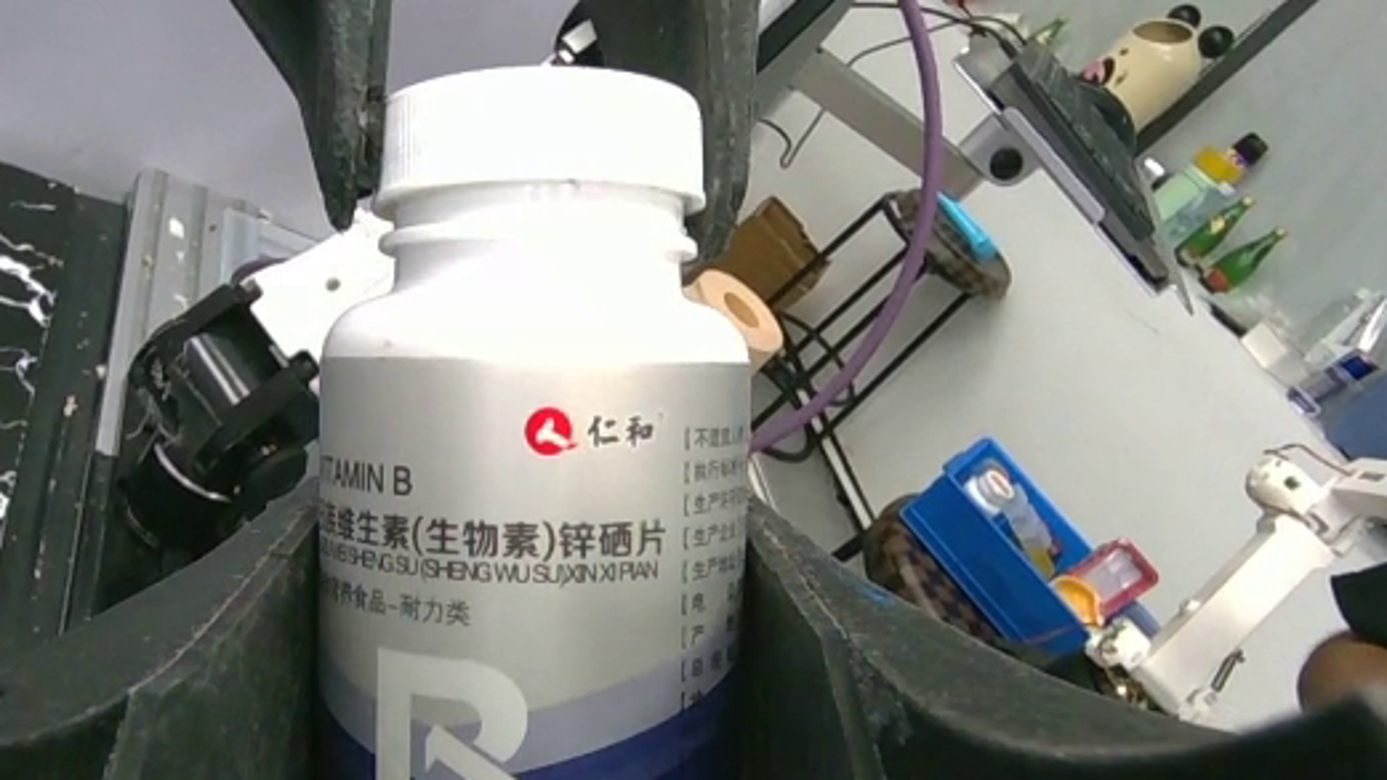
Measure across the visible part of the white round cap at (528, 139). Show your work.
Actual size ≈ 3.5 cm
Edges: (386, 142), (700, 136)
Apparent size = √((700 - 386)² + (142 - 136)²) = 314 px
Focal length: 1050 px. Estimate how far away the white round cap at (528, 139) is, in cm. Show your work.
Depth = focal length · actual size / apparent size = 1050 · 3.5 / 314 = 11.7 cm
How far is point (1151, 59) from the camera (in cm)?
257.8
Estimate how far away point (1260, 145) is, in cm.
247.7
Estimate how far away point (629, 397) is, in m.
0.105
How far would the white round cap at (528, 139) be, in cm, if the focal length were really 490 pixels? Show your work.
Depth = focal length · actual size / apparent size = 490 · 3.5 / 314 = 5.5 cm
